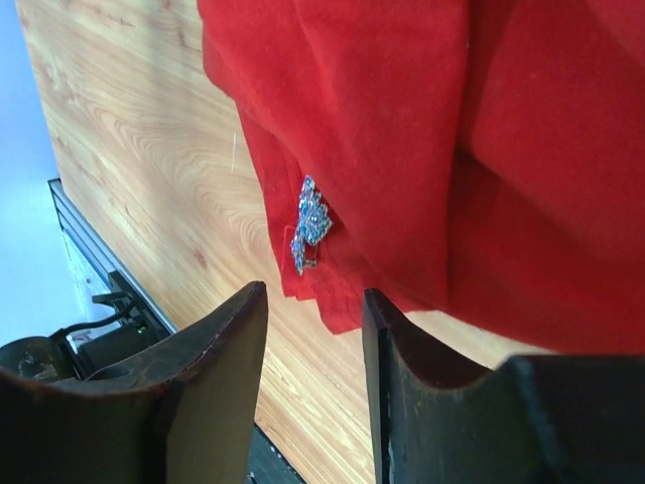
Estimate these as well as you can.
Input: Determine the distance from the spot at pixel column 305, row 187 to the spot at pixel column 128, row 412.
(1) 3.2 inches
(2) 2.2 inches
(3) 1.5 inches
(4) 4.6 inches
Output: 4
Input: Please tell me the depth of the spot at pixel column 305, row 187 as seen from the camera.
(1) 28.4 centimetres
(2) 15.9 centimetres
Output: 2
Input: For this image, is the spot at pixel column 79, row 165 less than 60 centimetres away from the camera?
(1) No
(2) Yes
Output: 2
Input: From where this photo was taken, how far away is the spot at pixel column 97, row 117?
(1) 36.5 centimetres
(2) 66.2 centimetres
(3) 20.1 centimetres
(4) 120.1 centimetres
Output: 1
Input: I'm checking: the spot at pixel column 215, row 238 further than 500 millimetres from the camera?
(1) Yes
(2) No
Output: 2
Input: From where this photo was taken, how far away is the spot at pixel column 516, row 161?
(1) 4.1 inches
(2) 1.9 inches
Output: 1
